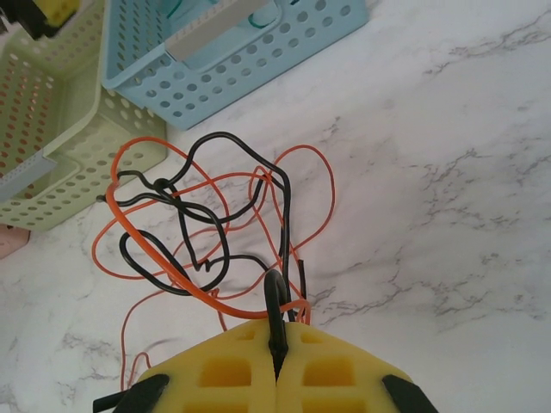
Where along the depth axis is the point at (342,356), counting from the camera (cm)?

approximately 7.1 cm

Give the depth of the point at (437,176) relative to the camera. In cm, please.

approximately 19.8 cm

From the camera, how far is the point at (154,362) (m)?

approximately 0.247 m

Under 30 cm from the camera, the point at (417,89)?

yes

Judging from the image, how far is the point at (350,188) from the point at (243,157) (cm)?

approximately 9.9 cm

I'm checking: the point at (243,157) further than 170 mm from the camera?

yes

